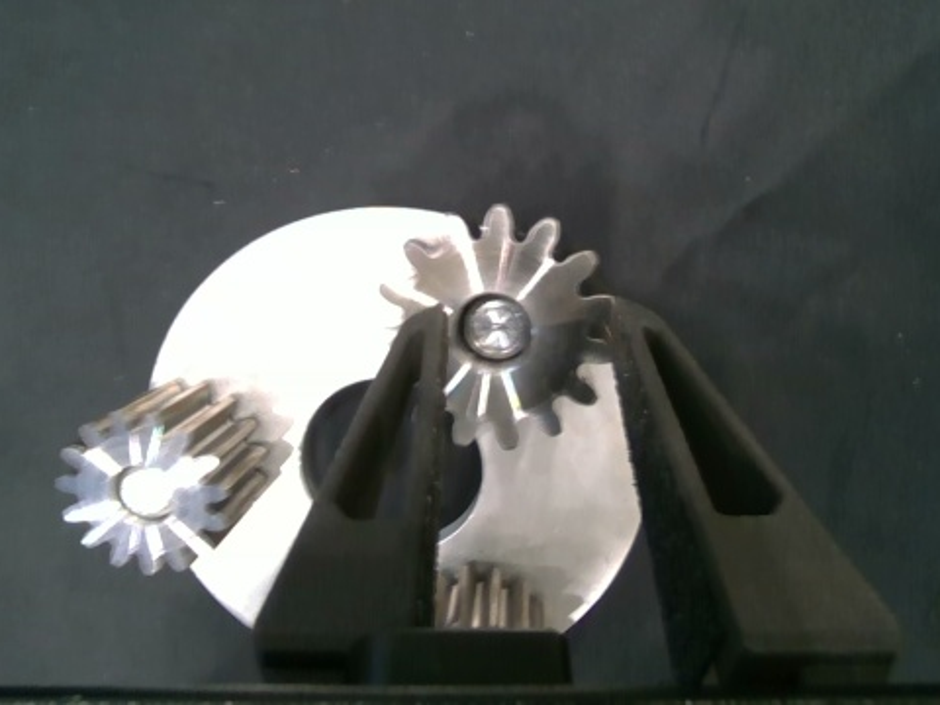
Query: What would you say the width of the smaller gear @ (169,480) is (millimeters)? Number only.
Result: 45
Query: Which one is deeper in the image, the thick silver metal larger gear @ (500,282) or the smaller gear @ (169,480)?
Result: smaller gear
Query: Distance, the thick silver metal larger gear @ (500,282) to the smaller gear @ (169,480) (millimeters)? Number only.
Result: 89
